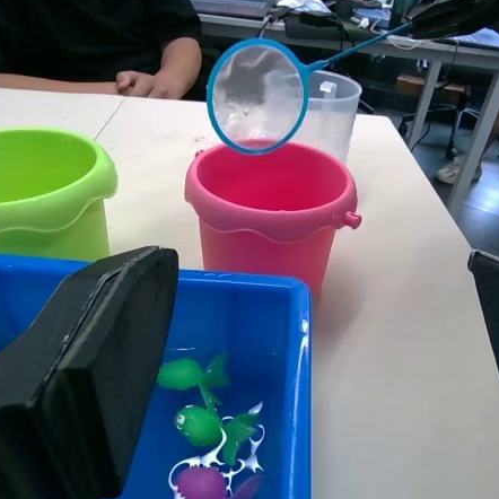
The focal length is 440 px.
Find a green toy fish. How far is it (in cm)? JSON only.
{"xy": [201, 425], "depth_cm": 19.8}
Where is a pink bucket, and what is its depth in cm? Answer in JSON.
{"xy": [291, 195], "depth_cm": 33.1}
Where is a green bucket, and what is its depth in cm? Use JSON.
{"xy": [27, 215], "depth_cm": 22.8}
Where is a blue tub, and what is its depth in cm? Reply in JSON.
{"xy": [253, 317], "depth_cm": 21.5}
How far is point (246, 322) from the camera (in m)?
0.217
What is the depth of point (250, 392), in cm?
23.0
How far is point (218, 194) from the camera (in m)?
0.308
